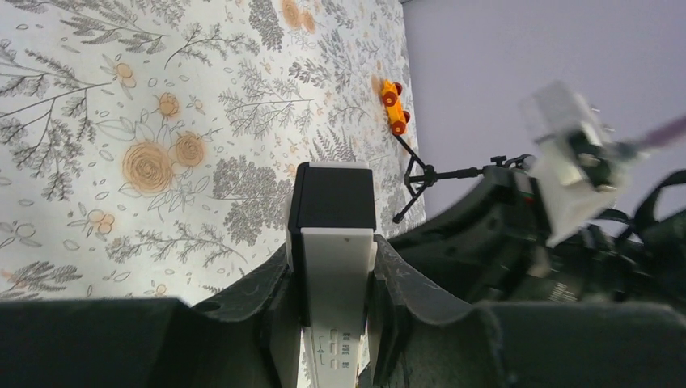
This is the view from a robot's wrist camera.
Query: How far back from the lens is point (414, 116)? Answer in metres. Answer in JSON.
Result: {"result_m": 0.914}
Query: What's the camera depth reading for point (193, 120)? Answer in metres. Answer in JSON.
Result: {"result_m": 0.301}
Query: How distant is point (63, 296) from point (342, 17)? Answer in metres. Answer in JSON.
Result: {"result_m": 0.534}
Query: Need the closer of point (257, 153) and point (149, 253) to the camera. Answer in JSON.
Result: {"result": "point (149, 253)"}
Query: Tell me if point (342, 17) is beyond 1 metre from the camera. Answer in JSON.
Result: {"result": false}
